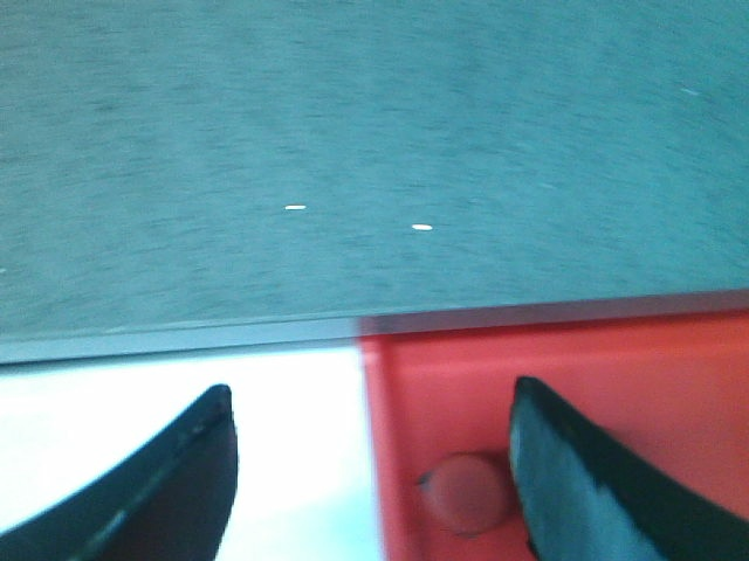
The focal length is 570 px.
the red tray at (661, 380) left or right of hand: right
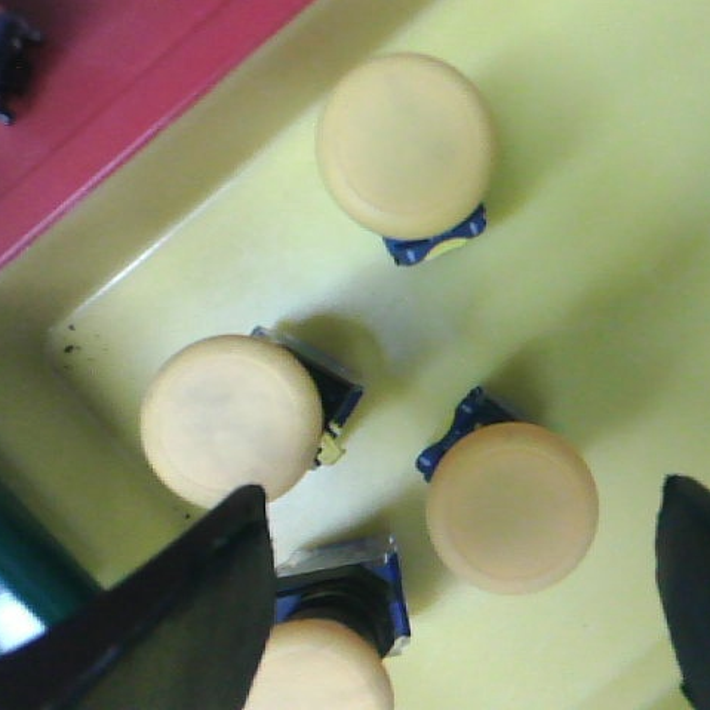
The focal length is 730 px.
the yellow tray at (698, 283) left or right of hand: right
